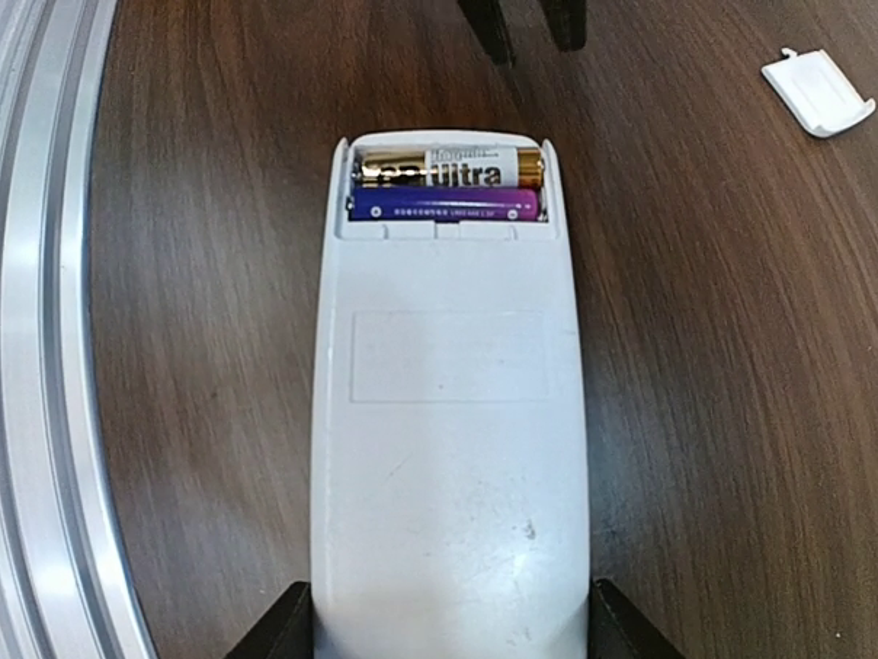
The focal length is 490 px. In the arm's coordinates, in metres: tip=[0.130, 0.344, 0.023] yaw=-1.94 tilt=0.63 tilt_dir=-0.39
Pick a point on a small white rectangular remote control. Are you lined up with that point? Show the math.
Small white rectangular remote control: pixel (451, 559)
Where the gripper would land if it went straight down: (450, 592)
Gap right in the image: about 0.000 m
Gap up in the image: about 0.014 m
Image right, in the arm's axes = (cos(yaw), sin(yaw)) = (cos(-1.94), sin(-1.94)) = (-0.361, -0.933)
Image up, in the arm's axes = (-sin(yaw), cos(yaw)) = (0.933, -0.361)
Move = gap right * image right + gap up * image up = 0.000 * (-0.361, -0.933) + 0.014 * (0.933, -0.361) = (0.013, -0.005) m
New position = tip + move = (0.130, 0.344) + (0.013, -0.005) = (0.143, 0.339) m
Length of the move = sqrt(0.013^2 + (-0.005)^2) = 0.014 m
Lined up (within 0.02 m)? 0.014 < 0.02, so yes
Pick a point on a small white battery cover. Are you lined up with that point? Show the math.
Small white battery cover: pixel (808, 80)
Where the gripper would land if it went straight down: (450, 592)
Gap right in the image: about 0.142 m
Gap up in the image: about 0.160 m
Image right, in the arm's axes = (cos(yaw), sin(yaw)) = (cos(-1.94), sin(-1.94)) = (-0.361, -0.933)
Image up, in the arm's axes = (-sin(yaw), cos(yaw)) = (0.933, -0.361)
Move = gap right * image right + gap up * image up = 0.142 * (-0.361, -0.933) + 0.160 * (0.933, -0.361) = (0.098, -0.190) m
New position = tip + move = (0.130, 0.344) + (0.098, -0.190) = (0.228, 0.154) m
Length of the move = sqrt(0.098^2 + (-0.190)^2) = 0.214 m
Lined up (within 0.02 m)? 0.214 >= 0.02, so no
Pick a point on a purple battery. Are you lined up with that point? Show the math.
Purple battery: pixel (441, 204)
Where the gripper would land if it went straight down: (450, 592)
Gap right in the image: about -0.001 m
Gap up in the image: about 0.085 m
Image right, in the arm's axes = (cos(yaw), sin(yaw)) = (cos(-1.94), sin(-1.94)) = (-0.361, -0.933)
Image up, in the arm's axes = (-sin(yaw), cos(yaw)) = (0.933, -0.361)
Move = gap right * image right + gap up * image up = -0.001 * (-0.361, -0.933) + 0.085 * (0.933, -0.361) = (0.080, -0.030) m
New position = tip + move = (0.130, 0.344) + (0.080, -0.030) = (0.210, 0.314) m
Length of the move = sqrt(0.080^2 + (-0.030)^2) = 0.085 m
Lined up (within 0.02 m)? 0.085 >= 0.02, so no
